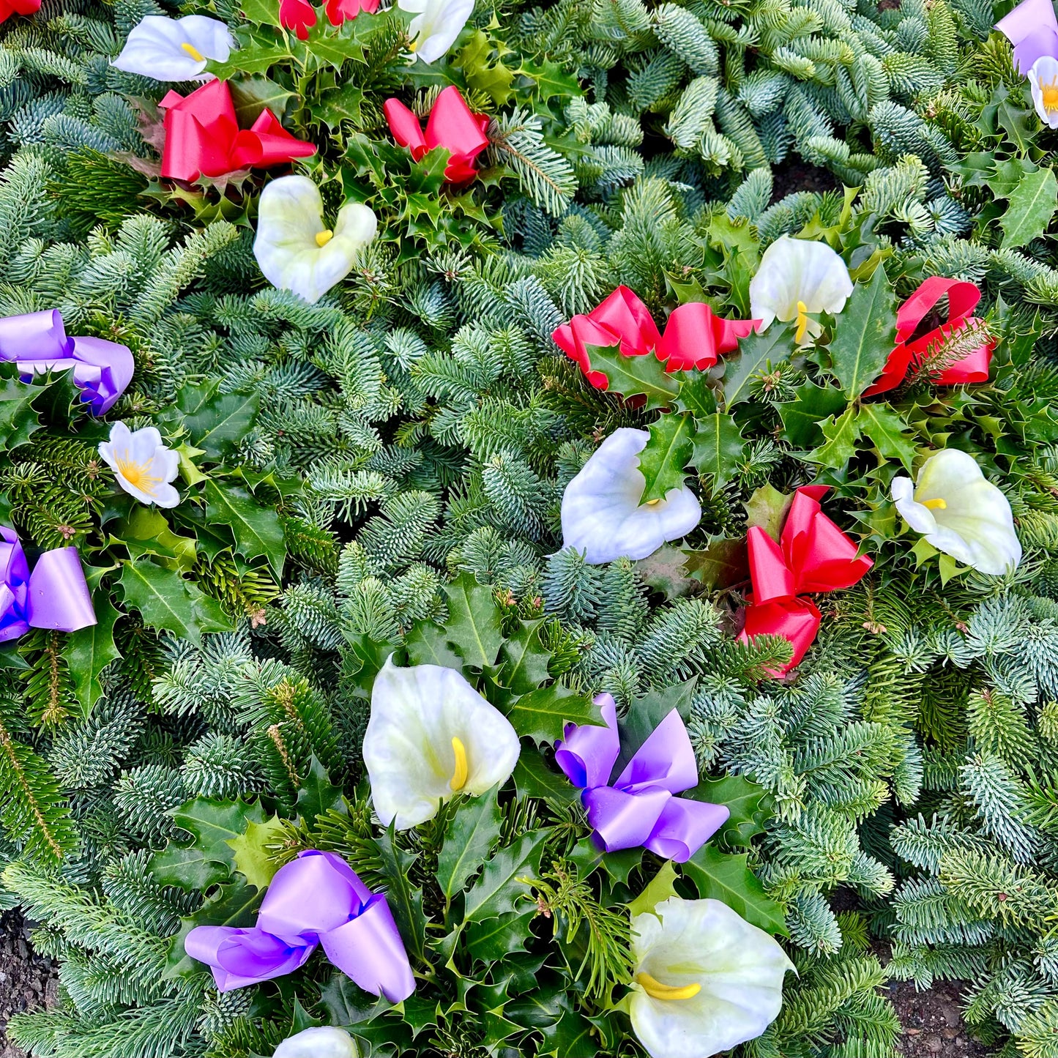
Q: Not the pixel distance, the real one: how far is the red satin bow at x=644, y=335 from the lilac ribbon bow at x=309, y=925 (centimetres)?
A: approx 42.2 cm
Q: Would you say the white anthurium flower at x=430, y=742 lies more than 40 cm from where the camera is? Return a boolean.
A: true
Q: Quick one: the holly leaf at x=865, y=334 or the lilac ribbon bow at x=309, y=925, which is farther out from the camera?
A: It's the holly leaf.
Q: Is the separation between the red satin bow at x=644, y=335 and the camera under 200 cm? Return a boolean.
A: true
Q: the depth at point x=939, y=249 (centimetres)?
A: The depth is 105.0 cm.
Q: Does point x=206, y=599 lie farther from the camera than point x=478, y=94? Return a boolean.
A: false
